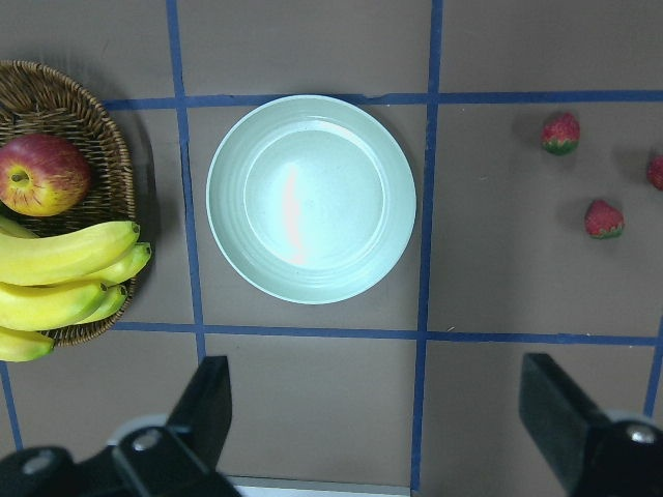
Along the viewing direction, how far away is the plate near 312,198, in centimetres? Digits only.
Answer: 47.2
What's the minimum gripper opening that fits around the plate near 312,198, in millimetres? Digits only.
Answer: 198
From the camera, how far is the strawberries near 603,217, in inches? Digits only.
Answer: 17.2
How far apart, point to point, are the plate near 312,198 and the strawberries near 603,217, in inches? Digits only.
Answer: 10.6
